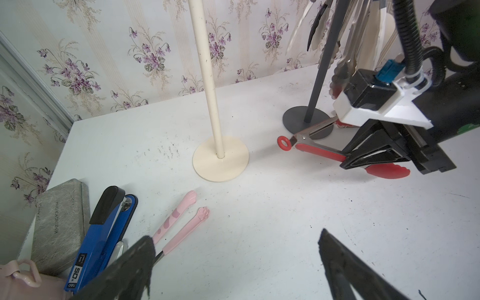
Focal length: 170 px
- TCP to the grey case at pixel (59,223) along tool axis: 145mm
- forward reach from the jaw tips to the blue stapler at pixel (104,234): 126mm
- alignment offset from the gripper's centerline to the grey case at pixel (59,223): left: 312mm, down: 156mm
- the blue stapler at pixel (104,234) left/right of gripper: left
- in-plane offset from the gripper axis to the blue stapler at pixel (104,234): left: 220mm, down: 157mm
